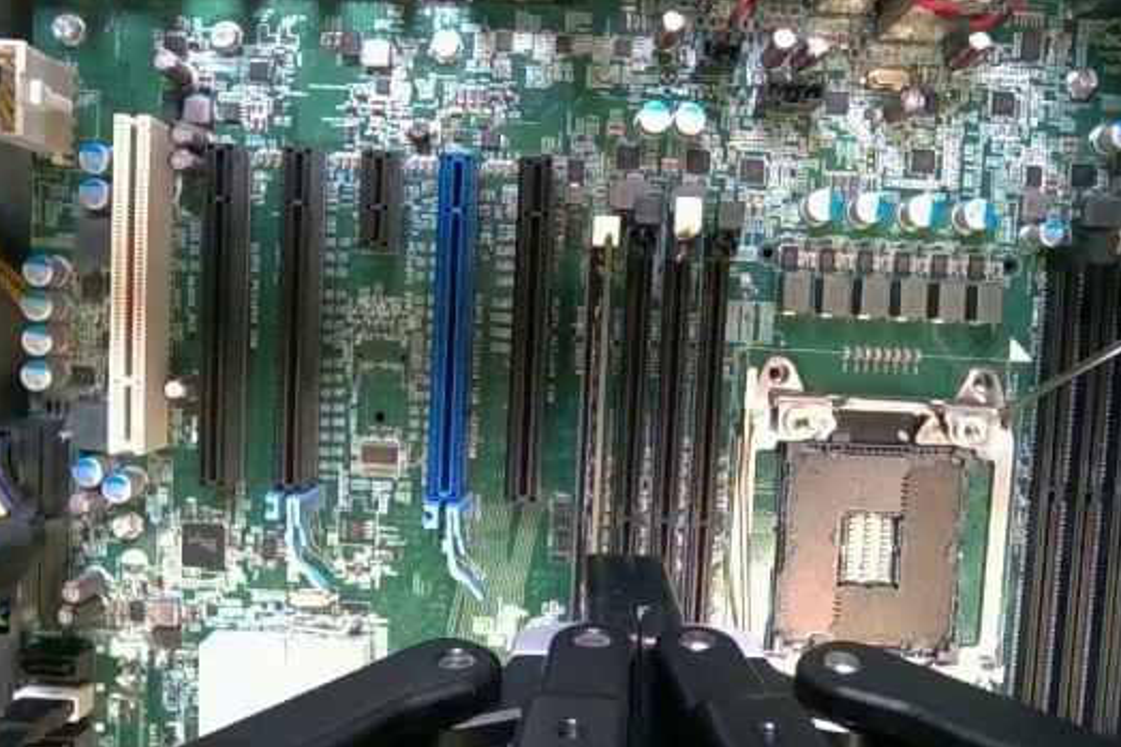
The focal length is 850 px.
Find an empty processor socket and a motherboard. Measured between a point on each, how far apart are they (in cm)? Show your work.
Empty processor socket: at (880, 514), depth: about 22.9 cm
Motherboard: at (386, 418), depth: about 23.0 cm
Gap in the image plane: about 13.7 cm
Depth gap = 23.0 - 22.9 = 0.1 cm
Distance = sqrt(gap in the image plane^2 + depth gap^2) = sqrt(13.7^2 + 0.1^2) = 13.7 cm
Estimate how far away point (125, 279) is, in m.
0.211
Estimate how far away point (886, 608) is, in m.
0.231
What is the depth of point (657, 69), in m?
0.224
